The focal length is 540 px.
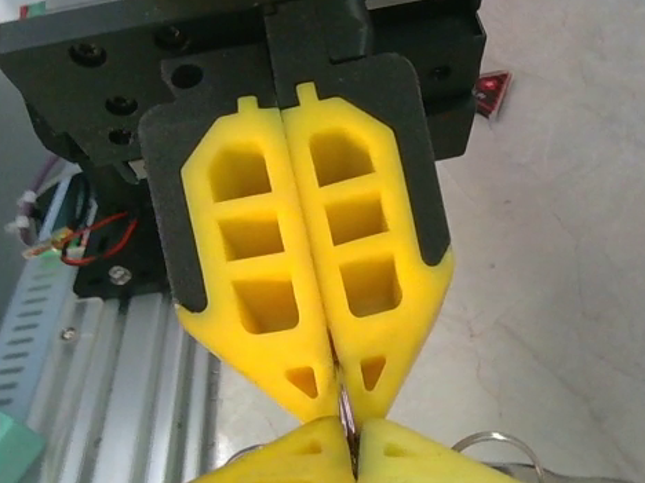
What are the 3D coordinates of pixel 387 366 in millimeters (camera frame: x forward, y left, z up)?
(95, -12, -22)

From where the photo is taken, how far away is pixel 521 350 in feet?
0.988

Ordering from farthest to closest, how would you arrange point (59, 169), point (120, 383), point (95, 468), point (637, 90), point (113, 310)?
point (59, 169) > point (637, 90) > point (113, 310) > point (120, 383) > point (95, 468)

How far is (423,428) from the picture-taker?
0.281 m

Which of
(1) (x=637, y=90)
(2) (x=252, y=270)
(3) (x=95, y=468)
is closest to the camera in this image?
(2) (x=252, y=270)

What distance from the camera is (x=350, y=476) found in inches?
2.77

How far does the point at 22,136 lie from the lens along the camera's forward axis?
0.526m

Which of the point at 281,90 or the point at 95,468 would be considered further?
the point at 95,468

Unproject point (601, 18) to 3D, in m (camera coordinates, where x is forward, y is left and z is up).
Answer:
(0.523, -0.277, 0.222)

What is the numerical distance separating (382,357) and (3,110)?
0.594 m

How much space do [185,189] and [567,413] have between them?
0.253m

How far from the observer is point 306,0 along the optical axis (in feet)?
0.346

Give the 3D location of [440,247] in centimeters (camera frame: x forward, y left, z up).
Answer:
(9.6, -2.1, -0.1)

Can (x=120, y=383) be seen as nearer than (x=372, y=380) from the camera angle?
No

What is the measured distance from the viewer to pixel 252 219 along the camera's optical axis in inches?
3.80

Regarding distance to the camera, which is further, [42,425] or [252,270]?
[42,425]

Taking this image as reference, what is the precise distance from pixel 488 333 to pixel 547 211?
0.361 feet

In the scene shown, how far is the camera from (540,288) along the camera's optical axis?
32.7 cm

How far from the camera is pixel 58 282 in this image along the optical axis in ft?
1.279

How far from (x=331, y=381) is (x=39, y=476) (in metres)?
0.273

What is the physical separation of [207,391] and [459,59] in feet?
0.824

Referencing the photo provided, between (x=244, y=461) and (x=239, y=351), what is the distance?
23mm

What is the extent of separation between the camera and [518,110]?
0.444 meters
